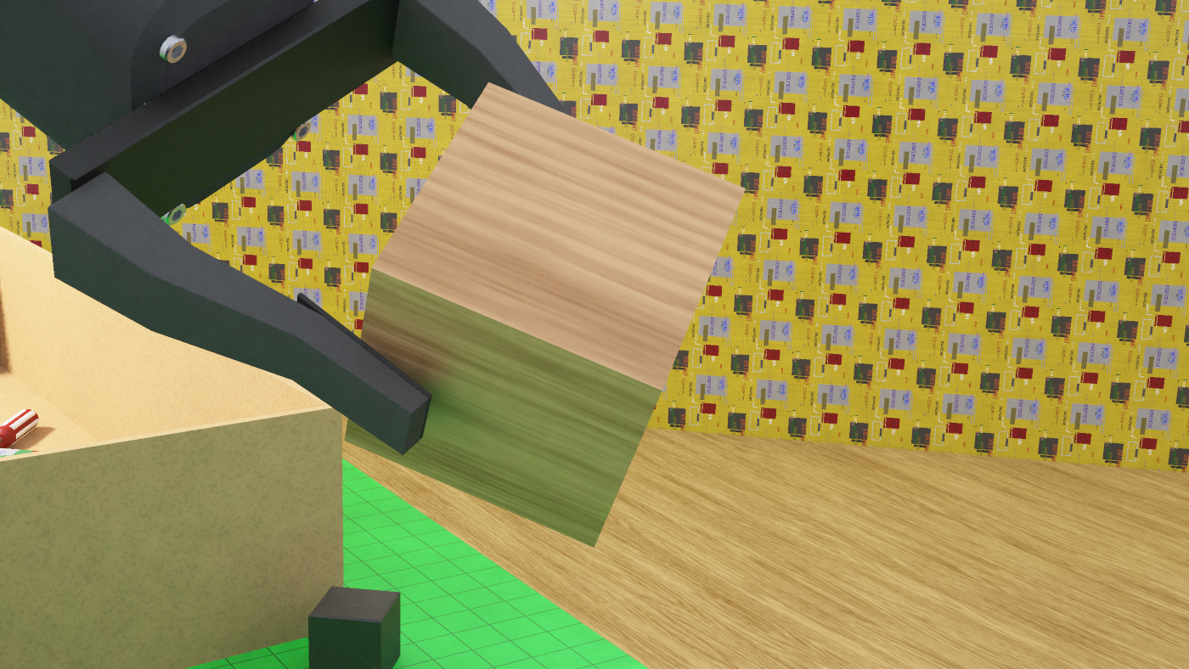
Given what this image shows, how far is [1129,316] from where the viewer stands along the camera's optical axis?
3.945 metres

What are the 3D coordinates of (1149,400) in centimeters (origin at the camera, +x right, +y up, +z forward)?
(147.6, -17.5, 398.6)

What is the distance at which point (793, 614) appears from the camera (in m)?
3.046

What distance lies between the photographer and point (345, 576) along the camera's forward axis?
2.772 ft

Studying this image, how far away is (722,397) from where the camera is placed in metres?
4.193

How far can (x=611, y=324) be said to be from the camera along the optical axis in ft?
0.761

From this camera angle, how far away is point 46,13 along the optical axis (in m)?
0.260

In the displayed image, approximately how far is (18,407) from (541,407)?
38.74 inches

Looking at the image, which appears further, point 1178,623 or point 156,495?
point 1178,623

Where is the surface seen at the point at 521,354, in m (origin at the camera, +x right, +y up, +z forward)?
(-0.011, -0.003, 0.231)

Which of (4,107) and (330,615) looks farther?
(4,107)

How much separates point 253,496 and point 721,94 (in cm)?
338.6

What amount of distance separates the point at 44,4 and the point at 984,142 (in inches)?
151.25

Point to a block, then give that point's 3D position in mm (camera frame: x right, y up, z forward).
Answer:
(542, 306), at (-8, 4, 231)

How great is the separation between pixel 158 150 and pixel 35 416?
88.1cm

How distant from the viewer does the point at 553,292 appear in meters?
0.233

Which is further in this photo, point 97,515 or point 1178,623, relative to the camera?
point 1178,623

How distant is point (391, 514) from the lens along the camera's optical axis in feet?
3.086
